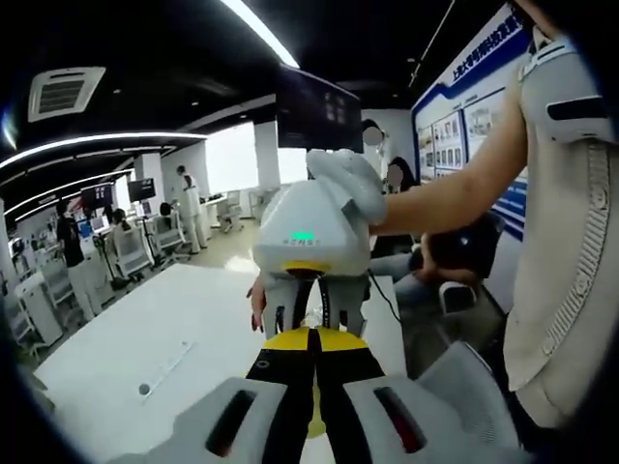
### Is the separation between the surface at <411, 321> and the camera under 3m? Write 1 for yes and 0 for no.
1

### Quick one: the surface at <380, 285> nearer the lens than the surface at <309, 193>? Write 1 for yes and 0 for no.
0

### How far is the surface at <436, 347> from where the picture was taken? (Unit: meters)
The range from the camera to the surface at <436, 347> is 1.02m.

